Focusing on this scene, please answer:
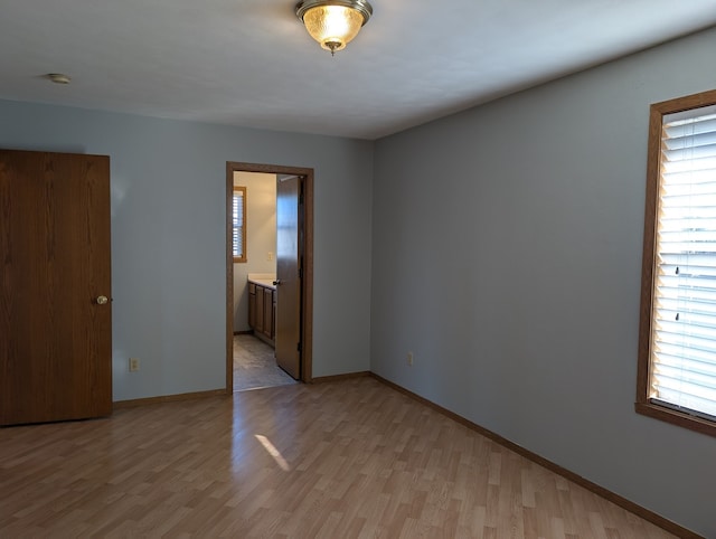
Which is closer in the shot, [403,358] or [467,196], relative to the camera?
[467,196]

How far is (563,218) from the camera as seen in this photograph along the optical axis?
313cm

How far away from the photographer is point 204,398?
456 centimetres

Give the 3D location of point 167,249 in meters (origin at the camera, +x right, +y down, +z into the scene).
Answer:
(-1.62, -0.17, 4.38)

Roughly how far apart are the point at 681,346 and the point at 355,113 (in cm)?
273

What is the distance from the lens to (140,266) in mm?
4285

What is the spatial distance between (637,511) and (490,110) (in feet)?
8.70

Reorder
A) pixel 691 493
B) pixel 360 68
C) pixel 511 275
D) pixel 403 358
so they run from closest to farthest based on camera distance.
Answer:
pixel 691 493 < pixel 360 68 < pixel 511 275 < pixel 403 358

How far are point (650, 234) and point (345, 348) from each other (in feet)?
10.6

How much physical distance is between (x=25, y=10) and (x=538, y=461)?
3.67 meters

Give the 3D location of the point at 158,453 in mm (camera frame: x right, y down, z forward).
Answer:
(-1321, 1218, 3402)

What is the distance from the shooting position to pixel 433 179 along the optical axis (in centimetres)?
432

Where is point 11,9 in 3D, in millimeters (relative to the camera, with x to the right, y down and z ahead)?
(-1490, -1119, 2213)

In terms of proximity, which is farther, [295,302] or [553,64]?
[295,302]

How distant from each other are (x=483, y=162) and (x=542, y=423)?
185 cm

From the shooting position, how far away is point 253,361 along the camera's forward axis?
5.92 metres

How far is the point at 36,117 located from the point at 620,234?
13.5 ft

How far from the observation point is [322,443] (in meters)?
3.62

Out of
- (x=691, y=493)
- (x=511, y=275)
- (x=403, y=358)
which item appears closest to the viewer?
(x=691, y=493)

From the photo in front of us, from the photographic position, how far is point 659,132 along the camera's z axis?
8.43 ft

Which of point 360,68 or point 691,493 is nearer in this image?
point 691,493

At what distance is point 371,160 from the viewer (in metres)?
5.24

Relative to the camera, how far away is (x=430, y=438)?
3.73 m
